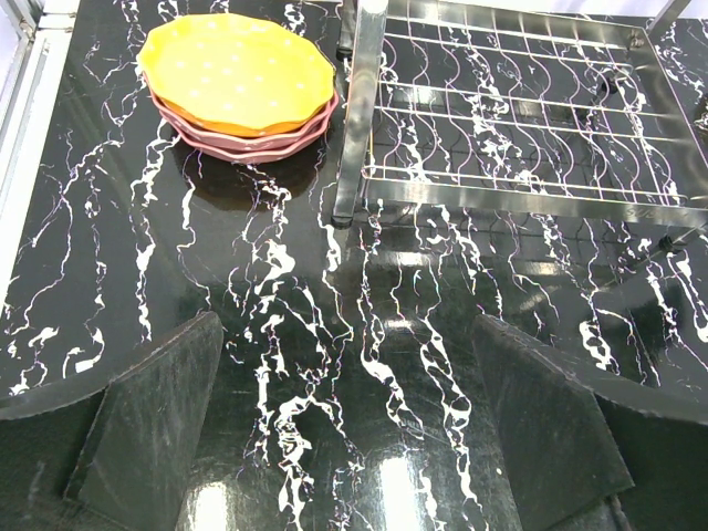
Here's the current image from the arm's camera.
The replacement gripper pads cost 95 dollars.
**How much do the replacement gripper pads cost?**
95 dollars

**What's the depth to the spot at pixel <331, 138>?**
496 mm.

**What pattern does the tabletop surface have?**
It has a marble-like pattern of jagged white veins on black.

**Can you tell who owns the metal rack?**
No, I can't tell from the photo.

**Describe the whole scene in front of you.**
I'm looking down at a glossy black surface with white veining, with my two dark gripper fingers at the bottom corners. A stack of wavy-edged dishes, yellow on top and pinkish below, sits at the upper left. A metal wire rack stands at the upper right.

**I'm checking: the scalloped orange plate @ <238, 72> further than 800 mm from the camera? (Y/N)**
N

